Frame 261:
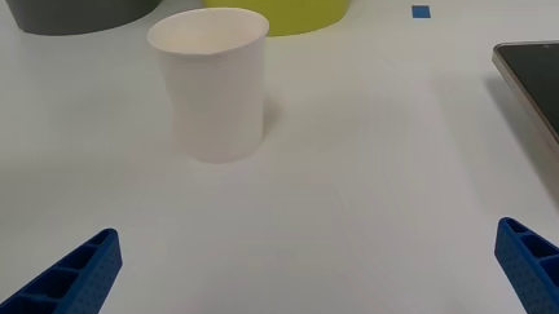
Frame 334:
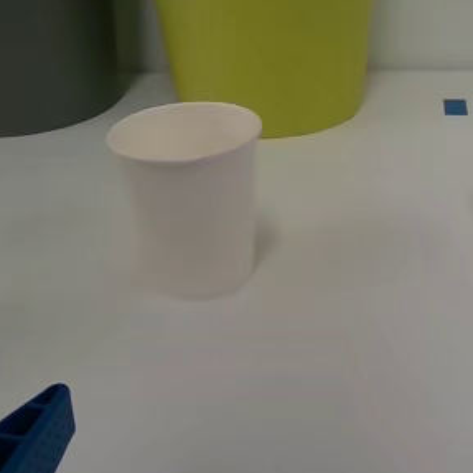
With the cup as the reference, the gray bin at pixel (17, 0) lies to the left in the picture.
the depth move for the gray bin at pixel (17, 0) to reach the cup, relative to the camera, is closer
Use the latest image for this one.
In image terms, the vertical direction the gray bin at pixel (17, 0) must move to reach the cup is down.
